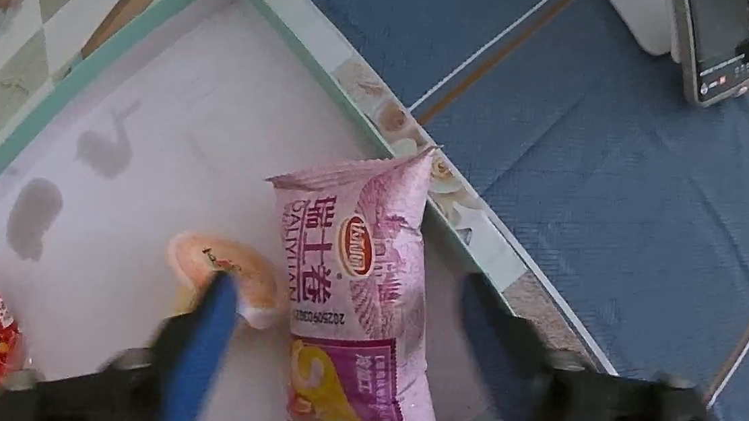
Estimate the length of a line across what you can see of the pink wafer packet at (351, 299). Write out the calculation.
True span ≈ 4.3 cm
Edge pixels: (288, 302), (425, 296)
Span in pixels = sqrt((425 - 288)^2 + (302 - 296)^2) = 137 px
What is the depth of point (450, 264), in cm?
15.2
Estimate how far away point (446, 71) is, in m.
0.185
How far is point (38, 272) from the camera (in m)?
0.182
